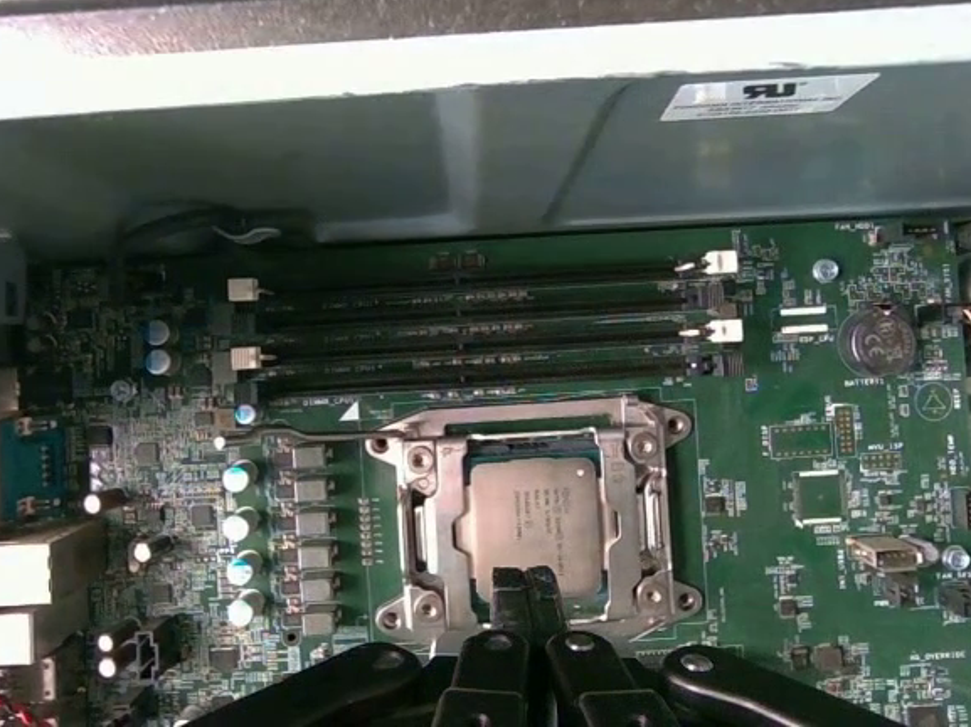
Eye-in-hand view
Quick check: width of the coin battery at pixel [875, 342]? around 0.9 inches
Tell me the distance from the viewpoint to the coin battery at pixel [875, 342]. around 8.2 inches
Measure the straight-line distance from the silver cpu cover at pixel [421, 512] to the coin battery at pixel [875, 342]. around 6.0 inches
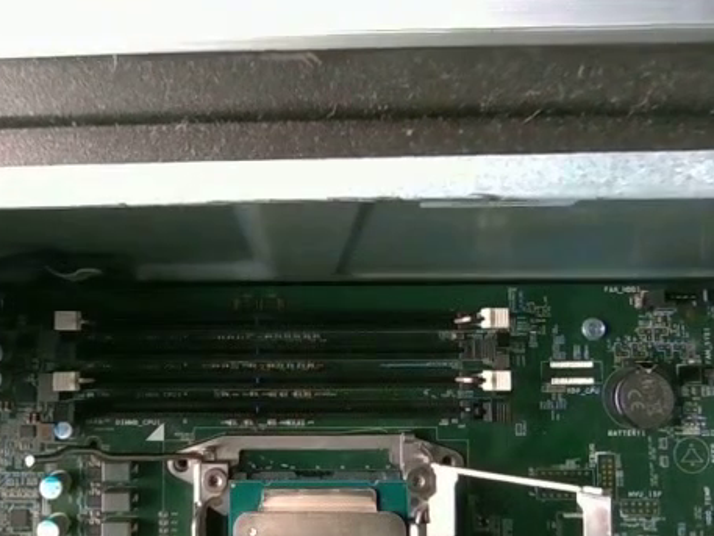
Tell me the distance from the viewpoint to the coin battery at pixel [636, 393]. around 8.3 inches
